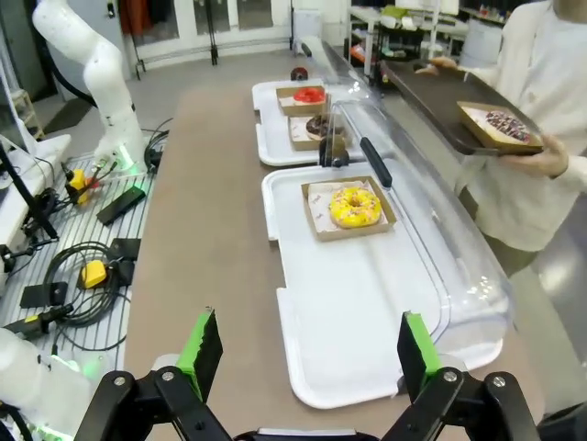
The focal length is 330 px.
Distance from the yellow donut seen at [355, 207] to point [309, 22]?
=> about 385.1 cm
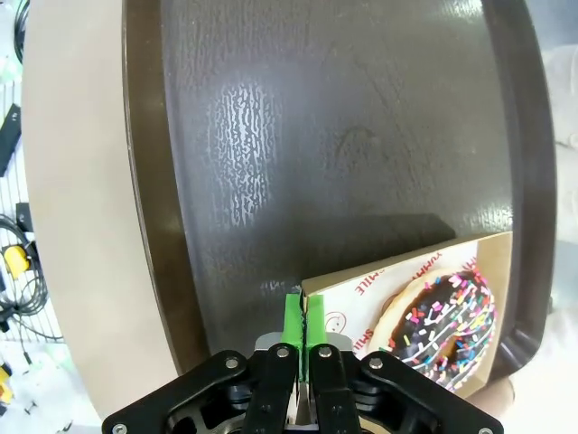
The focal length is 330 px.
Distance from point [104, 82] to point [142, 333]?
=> about 35.9 cm
